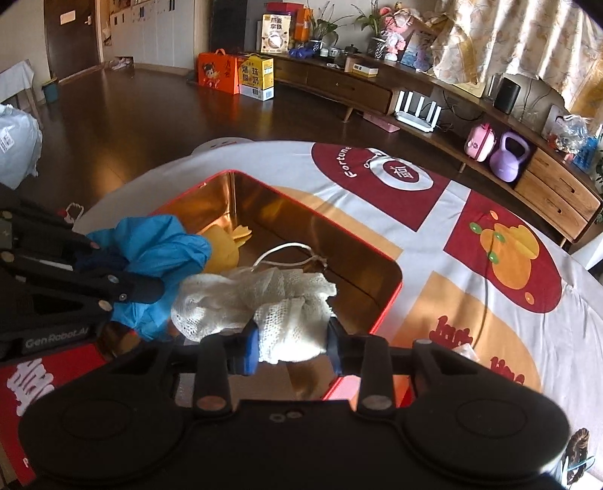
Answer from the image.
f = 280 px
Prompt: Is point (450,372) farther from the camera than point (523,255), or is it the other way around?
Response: point (523,255)

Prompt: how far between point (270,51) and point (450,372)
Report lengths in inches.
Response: 86

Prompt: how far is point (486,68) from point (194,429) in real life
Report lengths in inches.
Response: 70

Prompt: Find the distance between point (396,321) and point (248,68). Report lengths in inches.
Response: 80

